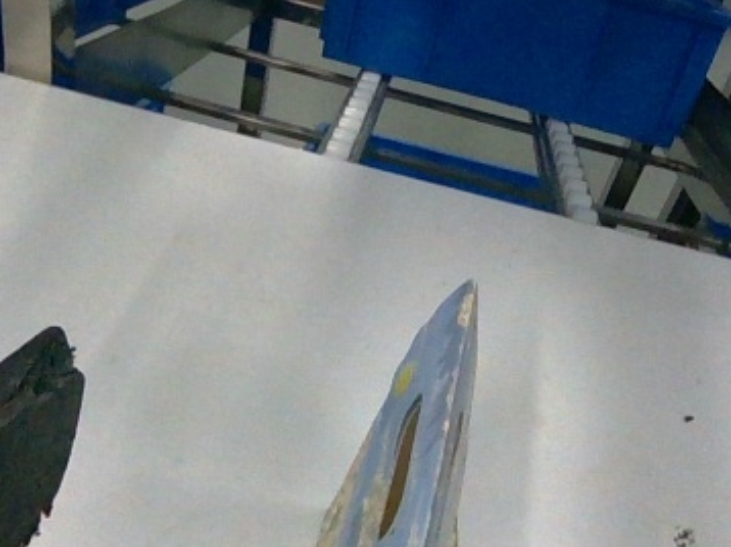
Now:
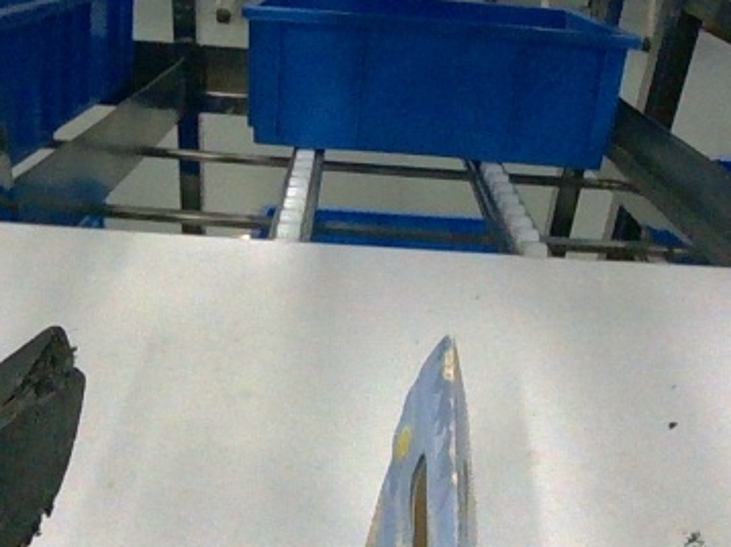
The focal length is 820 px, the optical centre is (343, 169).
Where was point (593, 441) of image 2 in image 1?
[602, 418]
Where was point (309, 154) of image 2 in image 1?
[374, 77]
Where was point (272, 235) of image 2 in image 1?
[321, 151]
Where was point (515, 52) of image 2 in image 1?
[607, 10]
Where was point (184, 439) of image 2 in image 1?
[194, 332]
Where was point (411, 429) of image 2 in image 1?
[414, 367]
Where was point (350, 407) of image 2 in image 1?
[363, 333]
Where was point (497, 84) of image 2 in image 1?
[581, 41]
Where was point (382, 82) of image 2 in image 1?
[463, 18]
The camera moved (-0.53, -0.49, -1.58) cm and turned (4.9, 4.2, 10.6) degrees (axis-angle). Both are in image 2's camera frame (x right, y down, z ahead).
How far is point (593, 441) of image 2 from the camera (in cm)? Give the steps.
Same point in image 1: (602, 418)
Lens distortion: small
Corrected for the turn = (602, 418) rotated by (-4.9, -4.2, -10.6) degrees = (591, 442)
Parallax in x = 591 - 593 = -2 px, too small to triangulate
Depth ≈ 44.3 cm
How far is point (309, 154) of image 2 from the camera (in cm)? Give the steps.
Same point in image 1: (374, 77)
Lens distortion: small
Corrected for the turn = (374, 77) rotated by (-4.9, -4.2, -10.6) degrees = (303, 149)
Parallax in x = 303 - 309 = -6 px, too small to triangulate
Depth ≈ 100.6 cm
